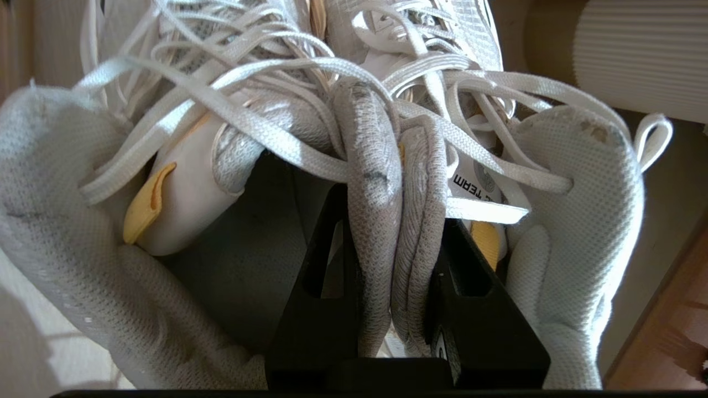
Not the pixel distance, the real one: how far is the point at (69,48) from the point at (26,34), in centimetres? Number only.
3.1
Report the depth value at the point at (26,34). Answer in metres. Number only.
0.325
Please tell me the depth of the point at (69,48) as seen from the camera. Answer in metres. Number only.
0.346
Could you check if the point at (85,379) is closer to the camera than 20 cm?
No.
